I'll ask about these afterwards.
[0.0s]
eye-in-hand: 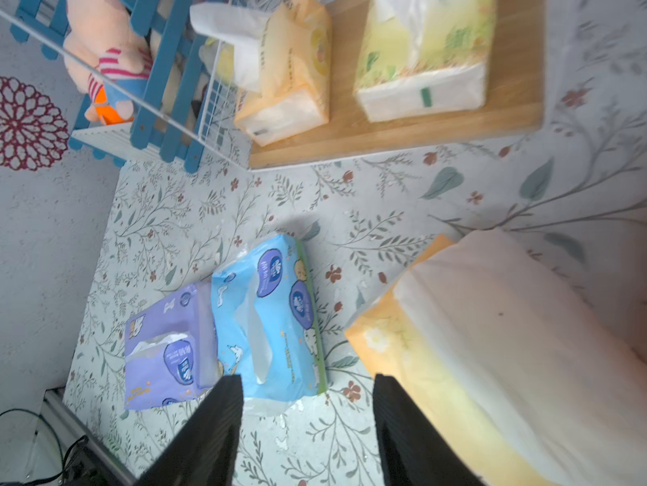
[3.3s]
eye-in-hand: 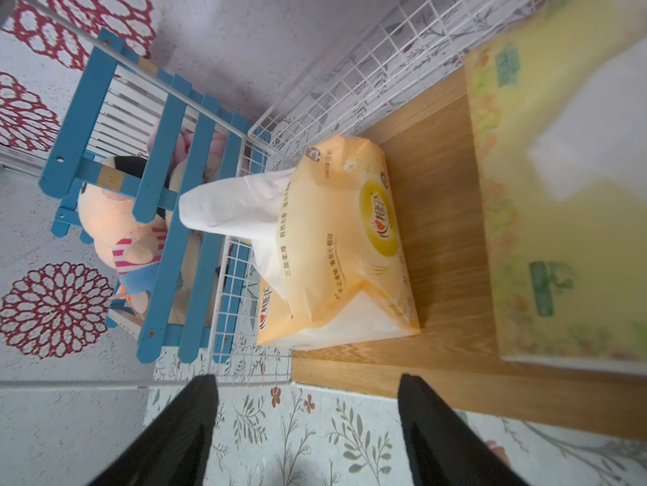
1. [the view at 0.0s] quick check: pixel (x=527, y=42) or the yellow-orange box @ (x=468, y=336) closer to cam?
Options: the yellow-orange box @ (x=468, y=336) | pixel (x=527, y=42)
the yellow-orange box @ (x=468, y=336)
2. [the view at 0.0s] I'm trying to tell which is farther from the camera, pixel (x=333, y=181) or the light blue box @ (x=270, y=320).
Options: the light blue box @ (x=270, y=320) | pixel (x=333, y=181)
pixel (x=333, y=181)
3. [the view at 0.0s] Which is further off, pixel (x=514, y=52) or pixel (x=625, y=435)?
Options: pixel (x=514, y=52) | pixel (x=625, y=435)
pixel (x=514, y=52)
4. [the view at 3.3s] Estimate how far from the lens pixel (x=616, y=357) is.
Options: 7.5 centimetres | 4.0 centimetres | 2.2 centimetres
7.5 centimetres
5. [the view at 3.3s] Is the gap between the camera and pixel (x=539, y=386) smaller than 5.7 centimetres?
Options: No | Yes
No
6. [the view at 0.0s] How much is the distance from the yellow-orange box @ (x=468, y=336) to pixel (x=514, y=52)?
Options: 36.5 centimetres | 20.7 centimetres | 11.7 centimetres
20.7 centimetres
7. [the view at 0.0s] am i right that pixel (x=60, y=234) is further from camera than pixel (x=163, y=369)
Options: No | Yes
Yes
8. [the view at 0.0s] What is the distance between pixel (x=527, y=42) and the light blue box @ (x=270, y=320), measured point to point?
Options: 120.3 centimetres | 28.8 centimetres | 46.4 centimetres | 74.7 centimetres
28.8 centimetres
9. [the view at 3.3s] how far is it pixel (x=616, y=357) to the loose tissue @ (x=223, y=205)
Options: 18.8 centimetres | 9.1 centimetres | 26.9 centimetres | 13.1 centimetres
18.8 centimetres
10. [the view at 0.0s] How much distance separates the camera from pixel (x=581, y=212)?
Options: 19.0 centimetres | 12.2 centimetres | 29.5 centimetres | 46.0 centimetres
19.0 centimetres
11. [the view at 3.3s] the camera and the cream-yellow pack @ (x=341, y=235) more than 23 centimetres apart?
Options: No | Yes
No
